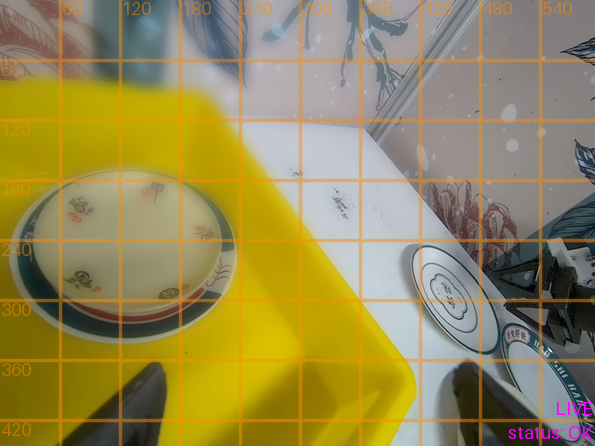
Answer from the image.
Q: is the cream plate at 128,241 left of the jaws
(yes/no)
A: Yes
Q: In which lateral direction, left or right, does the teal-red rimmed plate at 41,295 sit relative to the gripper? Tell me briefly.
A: My answer: left.
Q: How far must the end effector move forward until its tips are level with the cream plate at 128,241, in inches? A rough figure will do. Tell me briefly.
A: Around 7 inches to go.
